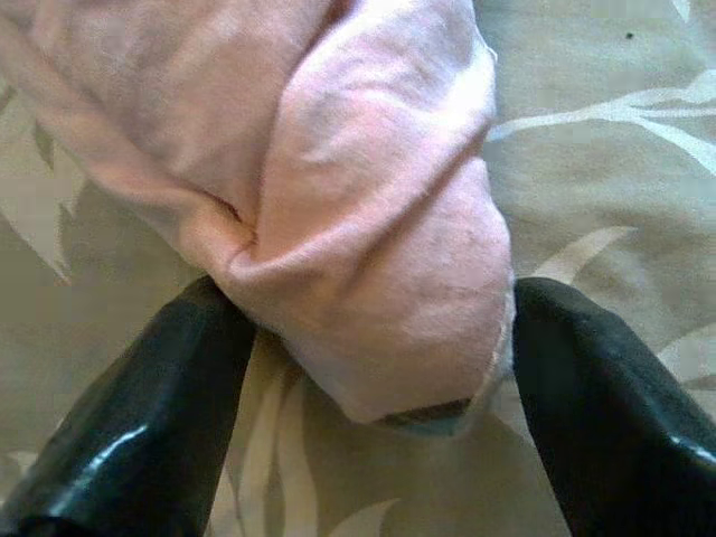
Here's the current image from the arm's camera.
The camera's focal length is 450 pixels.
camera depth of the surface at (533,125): 113 mm
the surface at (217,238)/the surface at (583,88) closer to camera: the surface at (217,238)
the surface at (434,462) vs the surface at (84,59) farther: the surface at (434,462)
